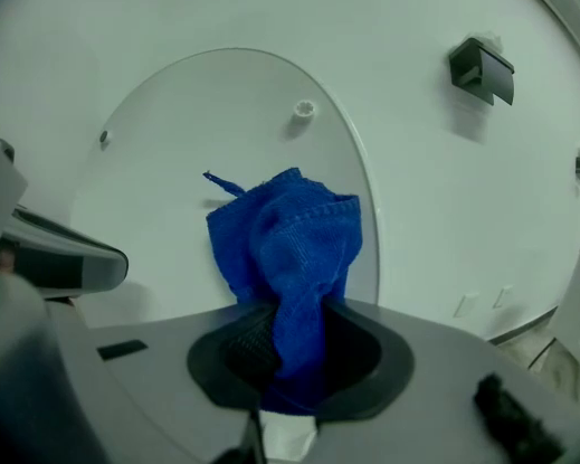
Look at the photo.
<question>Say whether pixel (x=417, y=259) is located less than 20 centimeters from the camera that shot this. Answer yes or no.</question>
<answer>No</answer>
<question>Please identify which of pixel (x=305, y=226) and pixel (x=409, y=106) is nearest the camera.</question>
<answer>Pixel (x=305, y=226)</answer>
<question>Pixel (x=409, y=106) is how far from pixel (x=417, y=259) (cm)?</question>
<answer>Approx. 35.6 centimeters</answer>
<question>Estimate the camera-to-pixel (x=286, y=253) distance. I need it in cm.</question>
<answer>Approx. 9.3 centimeters</answer>
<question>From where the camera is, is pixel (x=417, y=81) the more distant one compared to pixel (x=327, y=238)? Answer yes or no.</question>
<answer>Yes</answer>
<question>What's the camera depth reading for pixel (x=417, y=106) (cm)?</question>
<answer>Approx. 26.3 centimeters</answer>
